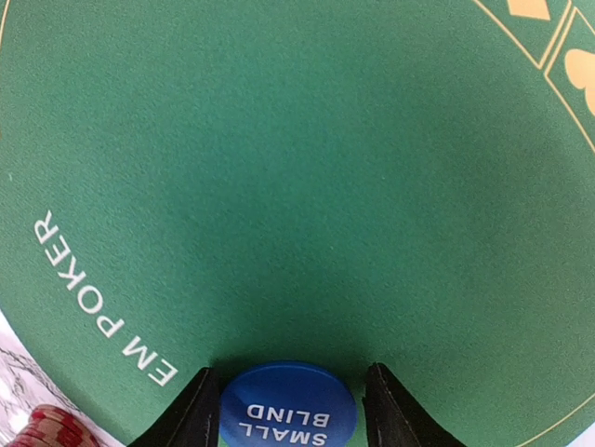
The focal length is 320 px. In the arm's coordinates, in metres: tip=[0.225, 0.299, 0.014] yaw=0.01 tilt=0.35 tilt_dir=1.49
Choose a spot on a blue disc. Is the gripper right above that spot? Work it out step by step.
Blue disc: pixel (277, 404)
Spot straight below the gripper: (293, 384)
Gap right in the image ≈ -0.005 m
Gap up in the image ≈ -0.004 m
Image right, in the arm's axes = (cos(yaw), sin(yaw)) = (cos(0.01), sin(0.01)) = (1.000, 0.010)
Image up, in the arm's axes = (-sin(yaw), cos(yaw)) = (-0.010, 1.000)
Move = gap right · image right + gap up · image up = -0.005 · (1.000, 0.010) + (-0.004) · (-0.010, 1.000) = (-0.005, -0.004) m
Goal = tip + move = (0.225, 0.299) + (-0.005, -0.004) = (0.220, 0.295) m
Distance to move = √((-0.005)² + (-0.004)²) = 0.006 m
Lined up (within 0.02 m)? 0.006 < 0.02, so yes
